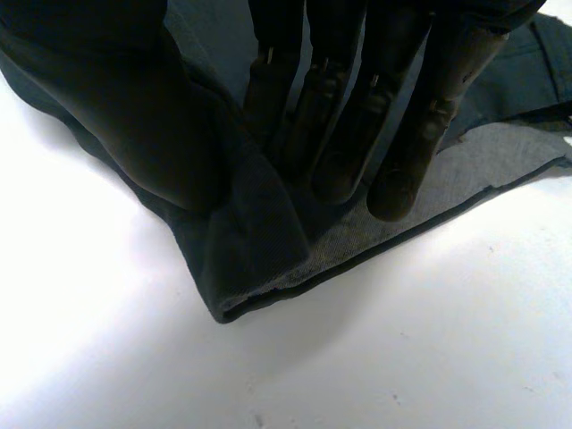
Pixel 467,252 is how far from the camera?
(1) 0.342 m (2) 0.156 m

2

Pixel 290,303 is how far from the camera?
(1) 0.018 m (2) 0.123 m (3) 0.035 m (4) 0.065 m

2

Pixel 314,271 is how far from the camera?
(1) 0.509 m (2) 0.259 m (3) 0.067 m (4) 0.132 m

4

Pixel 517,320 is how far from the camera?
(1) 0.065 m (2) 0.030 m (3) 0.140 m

3

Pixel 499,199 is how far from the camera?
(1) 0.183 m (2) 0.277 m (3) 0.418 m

1

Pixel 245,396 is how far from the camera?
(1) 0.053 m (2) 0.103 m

2

